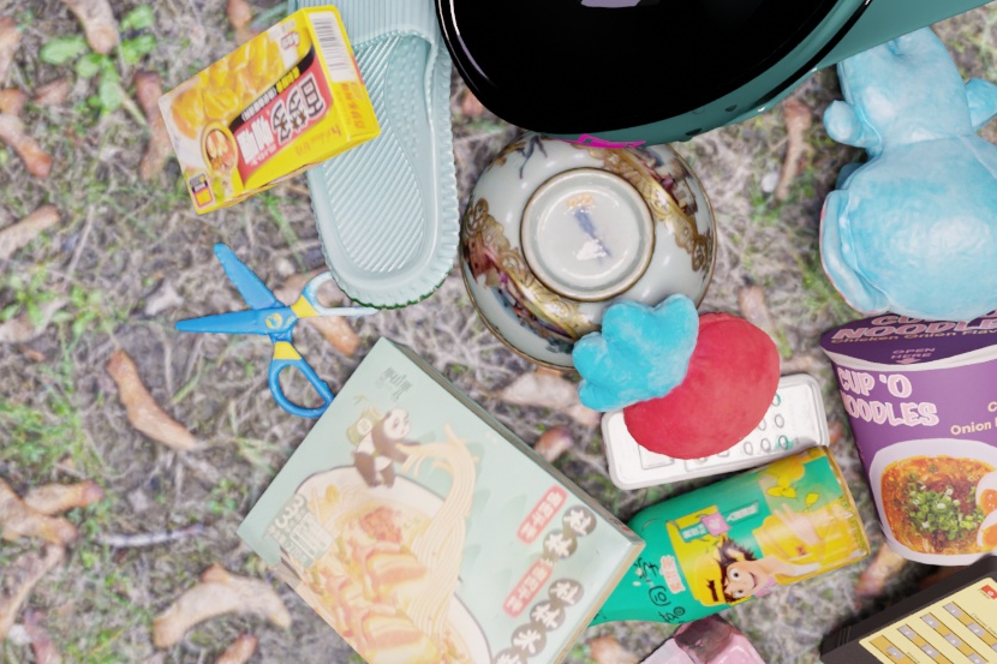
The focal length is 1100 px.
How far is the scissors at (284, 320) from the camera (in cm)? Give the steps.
Opposite edges: (177, 322), (333, 399)
Actual size parallel to the image plane ≈ 10.6 cm
Size in pixels = √((333 - 177)² + (399 - 322)²) = 174 px
Distance = focal length · actual size / size in pixels = 1100 · 10.6 / 174 = 67.0 cm
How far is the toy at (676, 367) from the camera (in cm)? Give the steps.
Opposite edges: (572, 360), (779, 360)
Actual size parallel to the image plane ≈ 11.4 cm
Size in pixels = 779 - 572 = 207 px
Distance = focal length · actual size / size in pixels = 1100 · 11.4 / 207 = 60.6 cm
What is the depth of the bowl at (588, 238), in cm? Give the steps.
Opposite edges: (460, 247), (718, 247)
Actual size parallel to the image plane ≈ 14.9 cm
Size in pixels = 718 - 460 = 258 px
Distance = focal length · actual size / size in pixels = 1100 · 14.9 / 258 = 63.5 cm
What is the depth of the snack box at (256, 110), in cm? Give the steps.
Opposite edges: (172, 148), (356, 59)
Actual size parallel to the image plane ≈ 11.6 cm
Size in pixels = √((356 - 172)² + (148 - 59)²) = 204 px
Distance = focal length · actual size / size in pixels = 1100 · 11.6 / 204 = 62.5 cm
